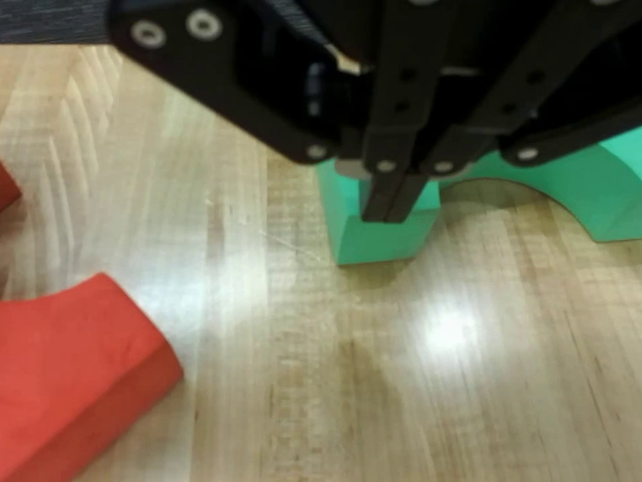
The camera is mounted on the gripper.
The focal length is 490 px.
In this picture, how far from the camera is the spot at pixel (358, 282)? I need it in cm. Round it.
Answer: The camera is 20 cm from the spot at pixel (358, 282).
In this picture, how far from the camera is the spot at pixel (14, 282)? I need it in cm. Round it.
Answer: The camera is 19 cm from the spot at pixel (14, 282).
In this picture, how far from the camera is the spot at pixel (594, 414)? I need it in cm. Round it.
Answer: The camera is 18 cm from the spot at pixel (594, 414).
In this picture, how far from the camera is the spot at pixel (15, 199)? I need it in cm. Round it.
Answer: The camera is 21 cm from the spot at pixel (15, 199).
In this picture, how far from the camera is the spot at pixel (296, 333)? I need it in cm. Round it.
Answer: The camera is 19 cm from the spot at pixel (296, 333).
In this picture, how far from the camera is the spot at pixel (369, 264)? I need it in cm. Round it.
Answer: The camera is 20 cm from the spot at pixel (369, 264).
